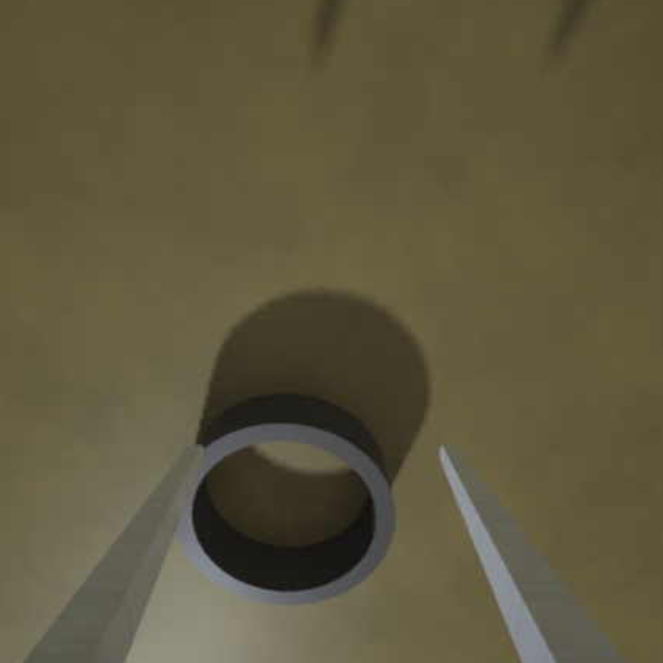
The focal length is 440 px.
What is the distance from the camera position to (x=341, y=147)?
0.518 feet

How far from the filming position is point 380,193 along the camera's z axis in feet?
0.538

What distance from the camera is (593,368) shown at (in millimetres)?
192

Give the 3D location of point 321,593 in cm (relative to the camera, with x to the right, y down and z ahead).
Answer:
(-0.5, 11.3, 20.0)

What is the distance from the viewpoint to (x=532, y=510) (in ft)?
0.711

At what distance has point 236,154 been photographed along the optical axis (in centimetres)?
15.8

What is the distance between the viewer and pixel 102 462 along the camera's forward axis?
7.98 inches

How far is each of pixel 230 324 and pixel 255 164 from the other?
2.52 inches

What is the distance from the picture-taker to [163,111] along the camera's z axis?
15.2 cm

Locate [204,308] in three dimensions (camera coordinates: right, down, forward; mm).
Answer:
(-52, -10, 178)

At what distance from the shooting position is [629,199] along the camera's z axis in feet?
0.549

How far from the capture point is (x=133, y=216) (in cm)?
16.4

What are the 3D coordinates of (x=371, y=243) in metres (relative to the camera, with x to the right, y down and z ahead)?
(0.015, -0.035, 0.170)

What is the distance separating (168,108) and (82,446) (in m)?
0.151

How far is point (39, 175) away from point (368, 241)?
12.7 centimetres
